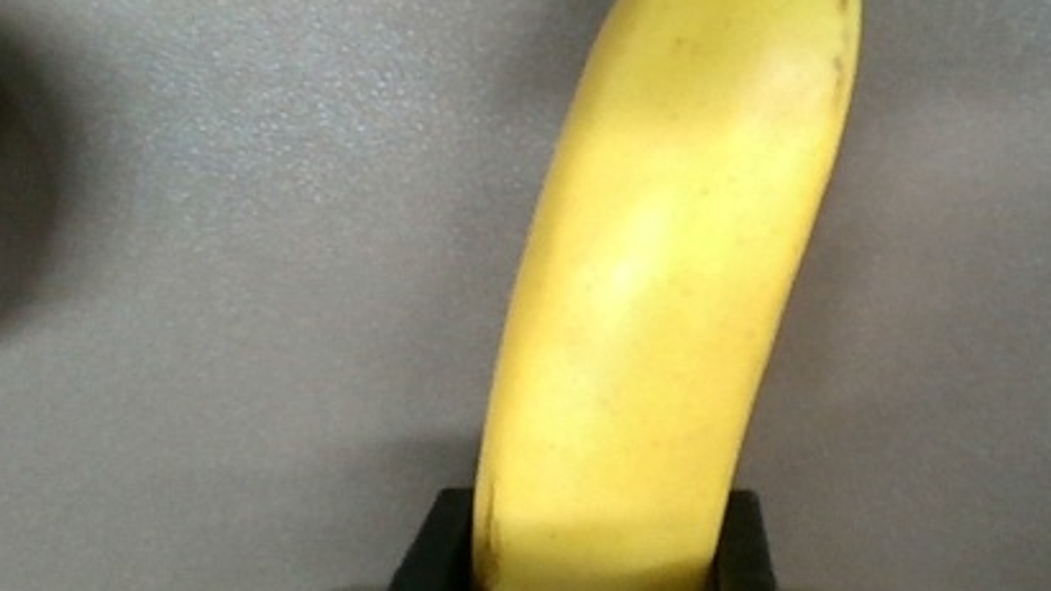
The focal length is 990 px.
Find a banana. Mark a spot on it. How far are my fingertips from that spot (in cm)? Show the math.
Where the fingertips would meet: at (592, 580), depth: about 16.4 cm
Banana: at (701, 136), depth: about 12.1 cm
Forward = object depth - fingertip depth = 12.1 - 16.4 = -4.3 cm
Right of the fingertips: about 1.6 cm
Down from the fingertips: about -7.1 cm
Total distance = sqrt(forward^2 + right^2 + down^2) = sqrt((-4.3)^2 + 1.6^2 + (-7.1)^2) = 8.5 cm
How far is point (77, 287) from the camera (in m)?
0.16
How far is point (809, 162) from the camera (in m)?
0.12
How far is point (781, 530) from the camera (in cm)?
16.7
